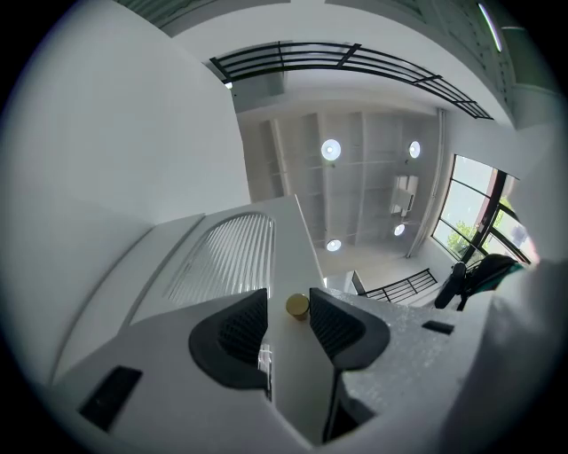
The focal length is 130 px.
Q1. Given point (358, 246) and the brass knob near (297, 305), return the one farther from the camera.
A1. Point (358, 246).

Q2. Between point (373, 243) and point (272, 156), what's closest to the camera?
A2. Point (272, 156).

Q3. how far the brass knob near (297, 305) from point (358, 246)
A3. Around 680 centimetres.

Q4. Which is the far one, point (166, 257) or point (402, 223)?
A4. Point (402, 223).

Q5. Looking at this photo, what's the depth of point (251, 234)?
A5. Around 26 centimetres.

Q6. What's the depth to point (243, 240)?
A6. Around 25 centimetres.

